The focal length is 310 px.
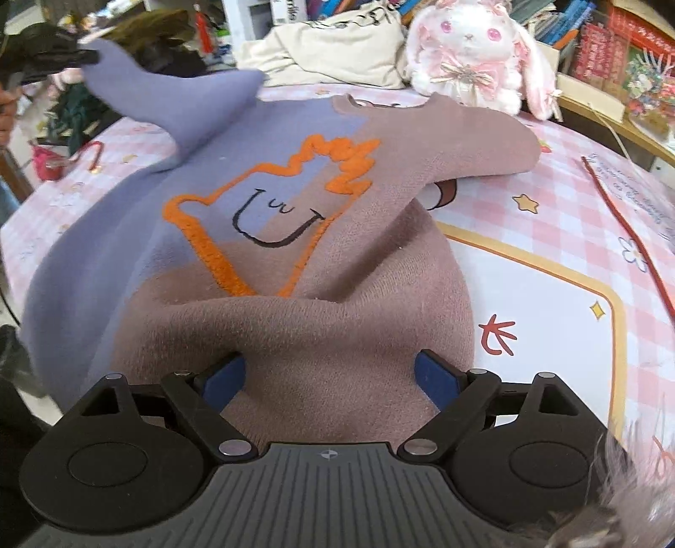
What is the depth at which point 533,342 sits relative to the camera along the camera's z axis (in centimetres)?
15.4

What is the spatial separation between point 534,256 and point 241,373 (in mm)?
203

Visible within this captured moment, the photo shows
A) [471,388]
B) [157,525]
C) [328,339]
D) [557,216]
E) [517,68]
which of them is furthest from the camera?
[517,68]

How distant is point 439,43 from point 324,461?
444 millimetres

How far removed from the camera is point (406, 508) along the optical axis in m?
0.040

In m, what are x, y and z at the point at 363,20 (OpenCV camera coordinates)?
(0.060, -0.438, 0.392)

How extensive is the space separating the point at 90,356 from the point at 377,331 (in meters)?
0.161

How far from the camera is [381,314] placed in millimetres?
133

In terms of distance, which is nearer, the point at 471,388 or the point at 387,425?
the point at 471,388

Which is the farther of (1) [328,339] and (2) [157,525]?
(1) [328,339]

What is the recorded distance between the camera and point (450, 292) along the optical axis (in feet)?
0.468

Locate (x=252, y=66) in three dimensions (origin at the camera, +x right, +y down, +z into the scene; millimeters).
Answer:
(-138, -397, 470)

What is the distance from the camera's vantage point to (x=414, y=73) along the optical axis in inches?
13.93

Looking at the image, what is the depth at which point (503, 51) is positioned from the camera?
257 millimetres

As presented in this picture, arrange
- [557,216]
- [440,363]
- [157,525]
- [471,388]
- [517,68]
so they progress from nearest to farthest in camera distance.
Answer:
[157,525], [471,388], [440,363], [557,216], [517,68]

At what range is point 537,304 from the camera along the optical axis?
0.168m

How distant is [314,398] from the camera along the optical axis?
0.404 ft

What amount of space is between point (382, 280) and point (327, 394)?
0.057m

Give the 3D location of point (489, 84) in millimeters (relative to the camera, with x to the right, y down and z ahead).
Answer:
(203, -248, 299)

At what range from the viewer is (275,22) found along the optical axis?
0.444m

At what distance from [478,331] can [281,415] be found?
117mm

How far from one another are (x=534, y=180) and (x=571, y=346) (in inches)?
6.85

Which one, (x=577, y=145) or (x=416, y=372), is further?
(x=577, y=145)
